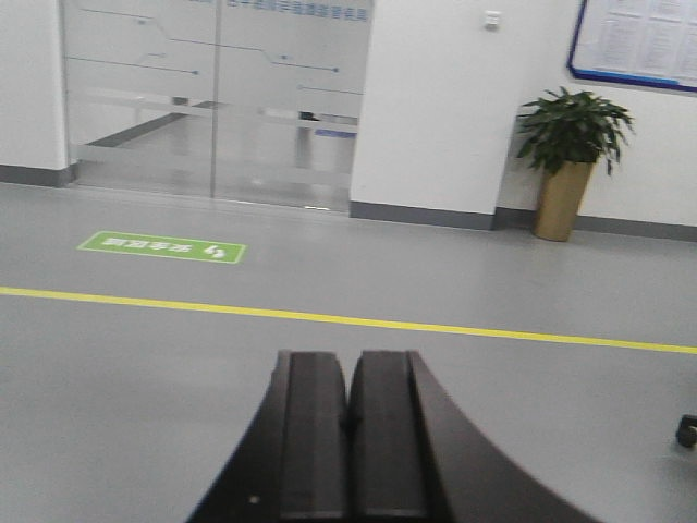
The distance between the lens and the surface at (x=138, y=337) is 1.897 meters.
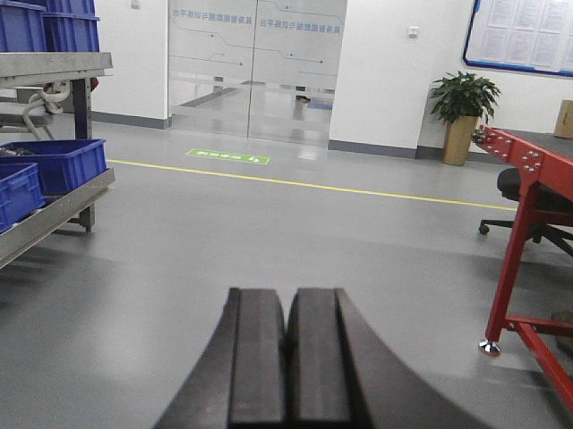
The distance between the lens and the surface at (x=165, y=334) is 1.595 meters.
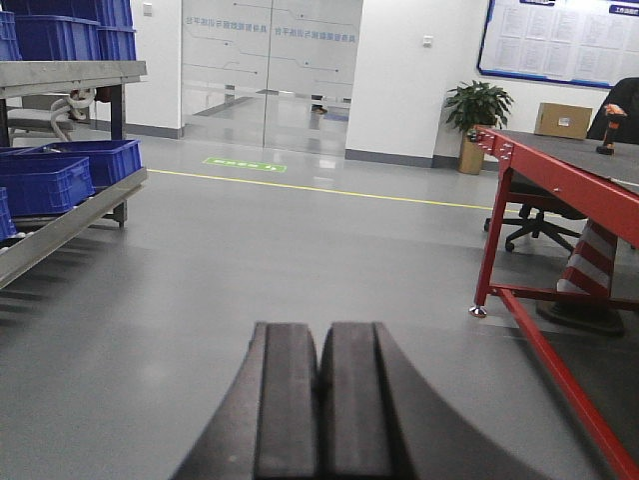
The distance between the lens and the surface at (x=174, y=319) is 1.927 meters.
